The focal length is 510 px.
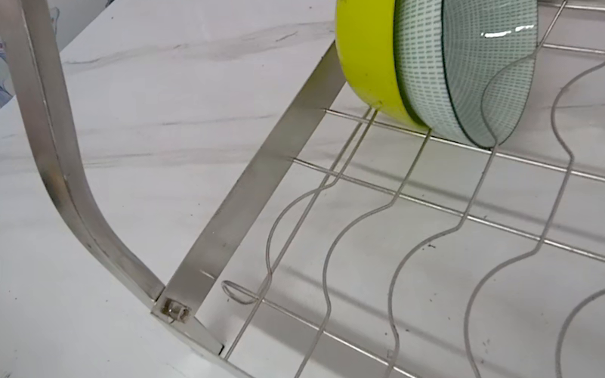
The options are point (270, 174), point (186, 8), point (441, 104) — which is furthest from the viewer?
point (186, 8)

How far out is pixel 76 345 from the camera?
0.333 meters

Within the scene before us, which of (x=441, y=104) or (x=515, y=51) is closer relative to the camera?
(x=441, y=104)

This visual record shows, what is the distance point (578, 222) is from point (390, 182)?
0.366 feet

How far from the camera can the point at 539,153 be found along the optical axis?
308 millimetres

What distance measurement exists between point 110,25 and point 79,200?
44.0 cm

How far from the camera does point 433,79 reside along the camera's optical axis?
23.8 centimetres

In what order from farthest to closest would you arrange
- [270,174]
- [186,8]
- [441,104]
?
1. [186,8]
2. [270,174]
3. [441,104]

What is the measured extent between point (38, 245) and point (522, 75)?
36.9 cm

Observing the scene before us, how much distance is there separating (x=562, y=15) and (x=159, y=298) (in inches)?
11.26

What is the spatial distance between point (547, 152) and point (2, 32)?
28.4cm

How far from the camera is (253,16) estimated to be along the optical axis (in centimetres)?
50.4

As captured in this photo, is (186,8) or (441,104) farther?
(186,8)

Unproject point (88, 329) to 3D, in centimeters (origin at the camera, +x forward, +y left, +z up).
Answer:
(33.8, 14.4, -9.0)

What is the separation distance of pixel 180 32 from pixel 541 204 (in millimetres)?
385

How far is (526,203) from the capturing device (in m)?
0.290

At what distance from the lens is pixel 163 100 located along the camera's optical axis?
18.39 inches

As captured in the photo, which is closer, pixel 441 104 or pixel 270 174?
pixel 441 104

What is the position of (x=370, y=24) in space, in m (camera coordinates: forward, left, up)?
(0.251, -0.033, 0.073)

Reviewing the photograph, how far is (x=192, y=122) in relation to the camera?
17.14 inches

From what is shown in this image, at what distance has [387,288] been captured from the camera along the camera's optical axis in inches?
11.30

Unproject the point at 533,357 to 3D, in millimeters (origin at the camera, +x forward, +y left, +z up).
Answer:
(241, -113, -77)

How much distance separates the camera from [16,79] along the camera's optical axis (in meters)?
0.185
